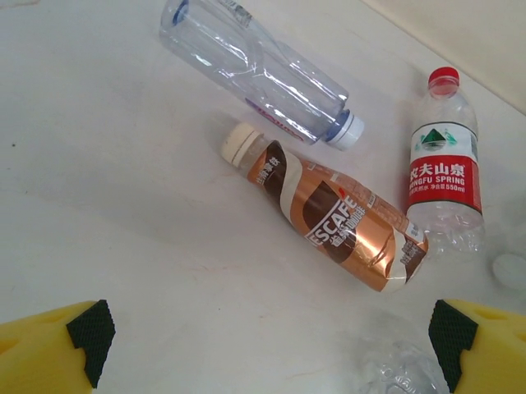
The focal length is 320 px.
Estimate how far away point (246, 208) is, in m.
0.25
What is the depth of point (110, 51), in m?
0.25
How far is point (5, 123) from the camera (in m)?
0.20
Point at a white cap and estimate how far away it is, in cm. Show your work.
Position in the image: (242, 137)
Endpoints: (226, 160), (251, 126)
Span in pixels = sqrt((251 - 226)^2 + (160 - 126)^2) = 42 px
True span ≈ 3.1 cm
Distance from the camera = focal length * true span / span in pixels = 320 * 3.1 / 42 = 23.6 cm
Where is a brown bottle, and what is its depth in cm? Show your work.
Position in the image: (339, 215)
Endpoints: (229, 136), (415, 271)
Span in pixels = sqrt((415 - 229)^2 + (271 - 136)^2) = 230 px
True span ≈ 16.1 cm
Distance from the camera = focal length * true span / span in pixels = 320 * 16.1 / 230 = 22.4 cm
